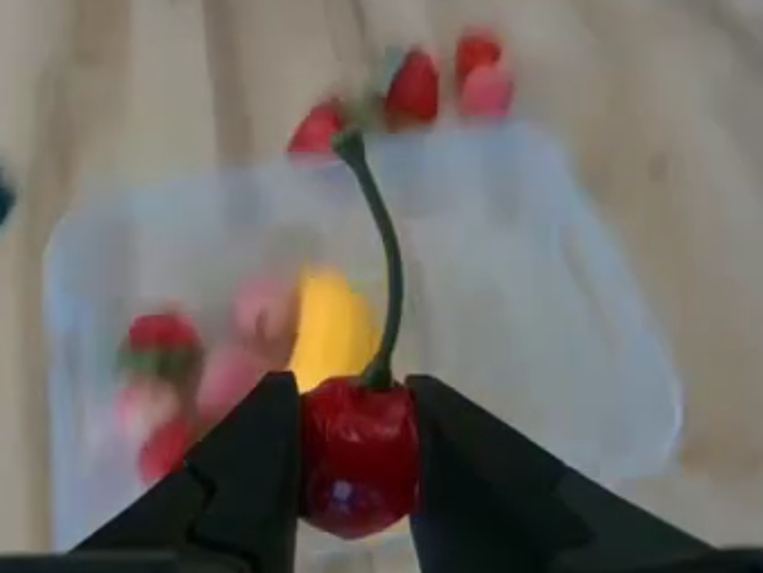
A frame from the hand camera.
The distance from the camera to the pink ball located at 236,368 is 0.295 m.
The distance from the camera to the red strawberry located at 161,352 is 0.294 m.
The span of the red strawberry located at 161,352 from edge to edge is 0.032 m.
